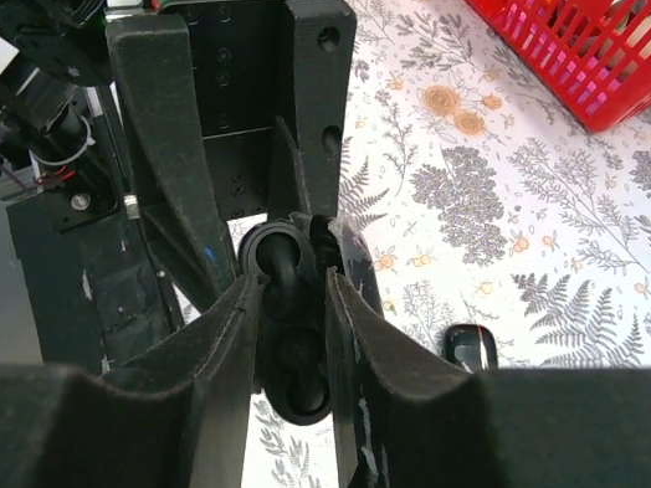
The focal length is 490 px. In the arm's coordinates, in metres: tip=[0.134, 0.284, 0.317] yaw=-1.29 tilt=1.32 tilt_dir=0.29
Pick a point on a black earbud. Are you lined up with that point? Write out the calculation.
Black earbud: pixel (287, 271)
Where the gripper would land if it went straight down: (293, 291)
Offset right in the image ≈ -0.001 m
Offset up in the image ≈ 0.007 m
Image right, in the arm's axes = (cos(yaw), sin(yaw)) = (cos(-1.29), sin(-1.29)) = (0.277, -0.961)
Image up, in the arm's axes = (-sin(yaw), cos(yaw)) = (0.961, 0.277)
Move = offset right · image right + offset up · image up = -0.001 · (0.277, -0.961) + 0.007 · (0.961, 0.277) = (0.006, 0.003) m
Goal = tip + move = (0.134, 0.284) + (0.006, 0.003) = (0.140, 0.287) m
Distance to move = √(0.006² + 0.003²) = 0.007 m
Lined up (within 0.02 m)? 0.007 < 0.02, so yes
